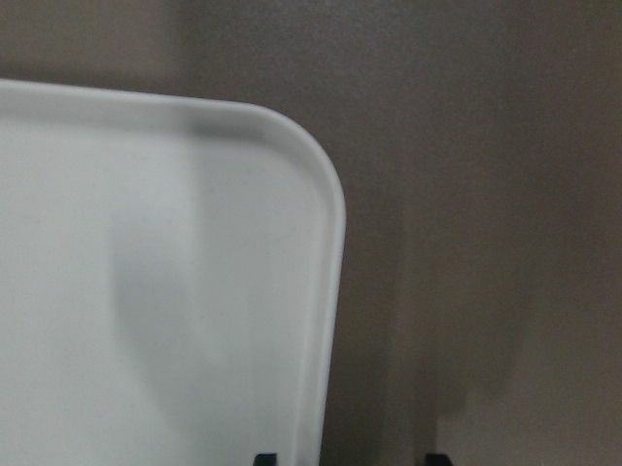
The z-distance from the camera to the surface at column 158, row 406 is 156 mm.
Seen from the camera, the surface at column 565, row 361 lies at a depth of 154 mm.
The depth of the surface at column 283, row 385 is 155 mm.
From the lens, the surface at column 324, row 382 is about 154 mm away.
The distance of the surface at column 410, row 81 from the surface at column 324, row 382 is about 105 mm.
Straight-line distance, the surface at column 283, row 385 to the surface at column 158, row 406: 44 mm.
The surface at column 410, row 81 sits 147 mm from the camera.
